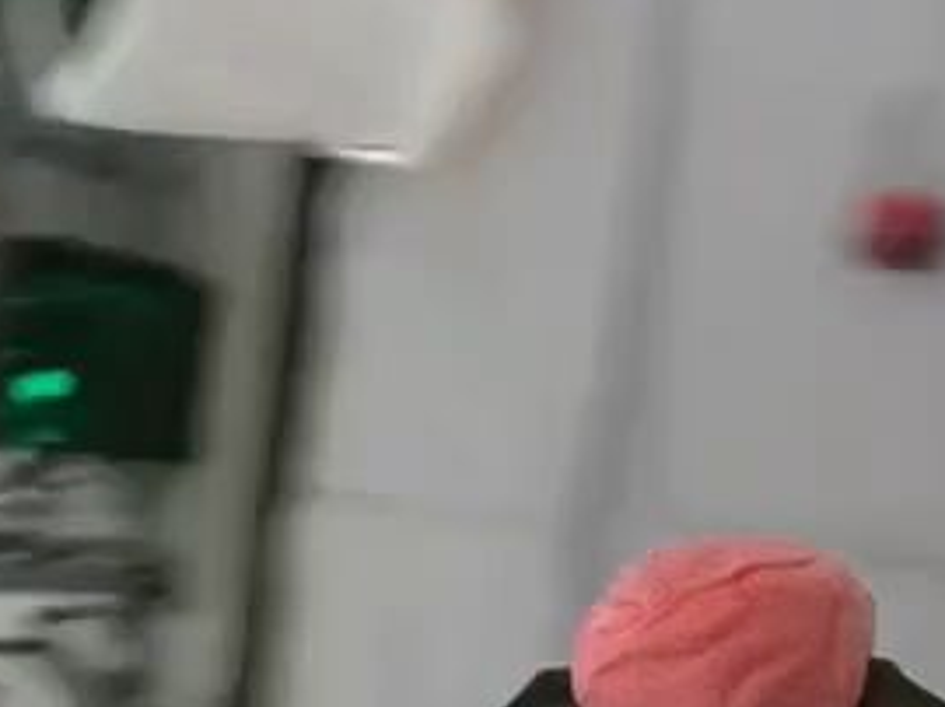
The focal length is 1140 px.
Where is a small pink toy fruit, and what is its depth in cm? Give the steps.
Location: (722, 691)
Edges: (570, 682), (857, 698)
Apparent size = √((857 - 570)² + (698 - 682)²) = 287 px
True size ≈ 2.5 cm
Depth = focal length · true size / apparent size = 1140 · 2.5 / 287 = 9.9 cm
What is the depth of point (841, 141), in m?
0.305
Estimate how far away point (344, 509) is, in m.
0.493
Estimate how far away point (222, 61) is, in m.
0.382
